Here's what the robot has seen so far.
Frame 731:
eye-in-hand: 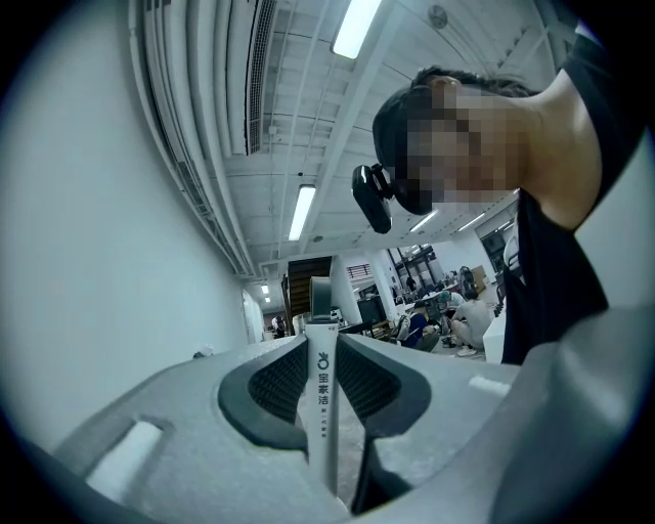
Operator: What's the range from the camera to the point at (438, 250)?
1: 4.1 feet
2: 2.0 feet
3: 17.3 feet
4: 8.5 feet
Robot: 3
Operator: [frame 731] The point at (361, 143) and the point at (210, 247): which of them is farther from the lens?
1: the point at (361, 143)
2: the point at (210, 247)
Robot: 2
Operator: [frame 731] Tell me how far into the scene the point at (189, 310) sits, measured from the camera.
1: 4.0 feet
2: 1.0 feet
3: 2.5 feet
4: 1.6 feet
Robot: 1
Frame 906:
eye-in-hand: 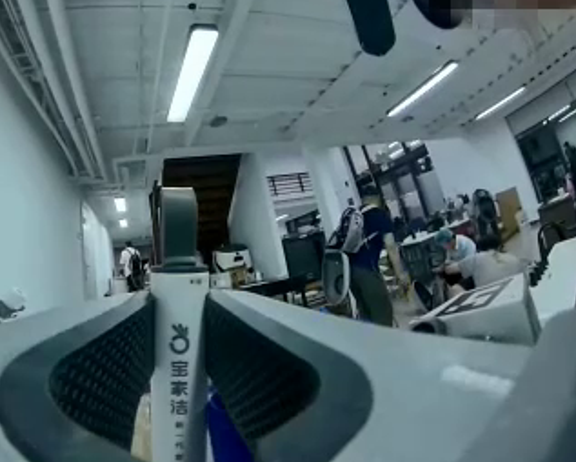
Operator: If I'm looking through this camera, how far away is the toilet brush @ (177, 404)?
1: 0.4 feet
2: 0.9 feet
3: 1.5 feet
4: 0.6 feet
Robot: 1
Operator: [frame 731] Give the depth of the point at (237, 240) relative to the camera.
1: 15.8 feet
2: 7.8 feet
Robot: 2
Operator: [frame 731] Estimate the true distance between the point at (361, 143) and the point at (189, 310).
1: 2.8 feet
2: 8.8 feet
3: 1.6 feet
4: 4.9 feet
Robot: 2
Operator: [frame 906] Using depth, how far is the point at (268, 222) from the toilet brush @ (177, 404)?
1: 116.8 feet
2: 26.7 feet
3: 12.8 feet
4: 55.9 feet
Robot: 3
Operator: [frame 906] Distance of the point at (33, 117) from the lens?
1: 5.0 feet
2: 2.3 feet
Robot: 1
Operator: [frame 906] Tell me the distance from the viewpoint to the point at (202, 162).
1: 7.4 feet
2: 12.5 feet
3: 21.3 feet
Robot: 2
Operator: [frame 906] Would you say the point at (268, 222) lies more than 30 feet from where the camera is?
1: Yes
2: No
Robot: 2
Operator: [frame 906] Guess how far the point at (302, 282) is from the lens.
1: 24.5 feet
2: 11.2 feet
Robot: 2
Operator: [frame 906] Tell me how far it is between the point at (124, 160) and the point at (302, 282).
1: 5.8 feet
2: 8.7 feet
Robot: 2
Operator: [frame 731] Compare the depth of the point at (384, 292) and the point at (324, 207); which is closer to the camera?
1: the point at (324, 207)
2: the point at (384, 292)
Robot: 1
